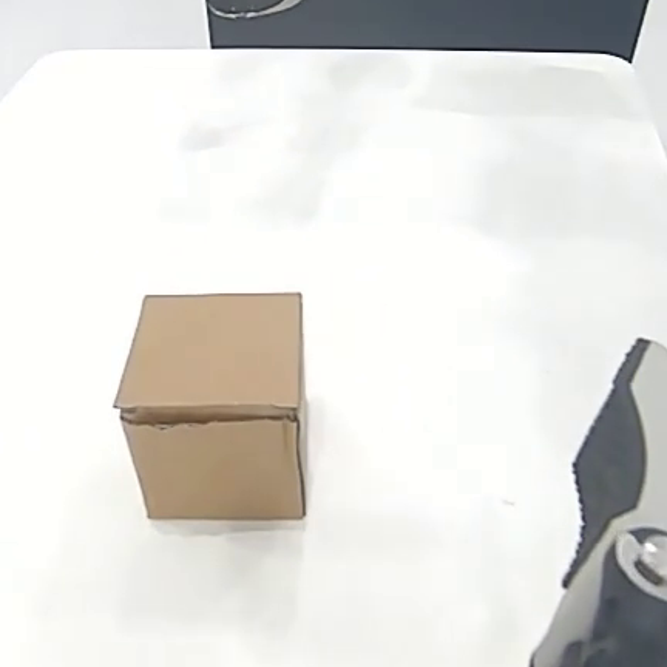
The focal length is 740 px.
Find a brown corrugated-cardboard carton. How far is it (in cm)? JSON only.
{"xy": [215, 383], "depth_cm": 33.4}
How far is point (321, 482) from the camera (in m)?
0.393
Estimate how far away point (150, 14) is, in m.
2.530
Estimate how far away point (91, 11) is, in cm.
257.9
